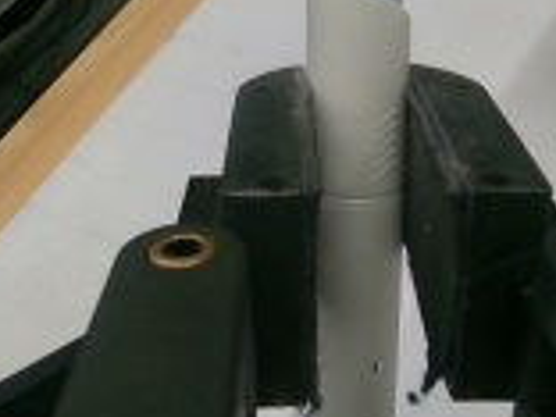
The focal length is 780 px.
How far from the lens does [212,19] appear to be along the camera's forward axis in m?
0.427

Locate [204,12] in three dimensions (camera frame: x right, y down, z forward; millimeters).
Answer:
(-41, -111, 436)

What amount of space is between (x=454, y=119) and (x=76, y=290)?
0.270 meters

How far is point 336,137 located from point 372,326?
0.087ft

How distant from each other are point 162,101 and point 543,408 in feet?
1.111

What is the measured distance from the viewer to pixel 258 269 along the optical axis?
0.272ft

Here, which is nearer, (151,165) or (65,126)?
(151,165)

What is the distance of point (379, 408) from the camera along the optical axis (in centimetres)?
11.0

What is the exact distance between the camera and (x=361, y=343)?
0.105 metres

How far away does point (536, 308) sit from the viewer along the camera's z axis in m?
0.080

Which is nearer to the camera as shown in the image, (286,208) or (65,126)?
(286,208)

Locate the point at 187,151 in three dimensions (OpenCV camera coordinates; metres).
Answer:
(-0.042, -0.027, 0.364)

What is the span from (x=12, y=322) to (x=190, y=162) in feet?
0.341

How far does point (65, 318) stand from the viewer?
0.328 meters

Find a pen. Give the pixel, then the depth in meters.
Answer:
(354,201), 0.099 meters

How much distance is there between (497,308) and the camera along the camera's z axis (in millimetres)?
85

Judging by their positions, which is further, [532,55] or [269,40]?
[269,40]

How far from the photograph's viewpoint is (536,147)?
0.277 m
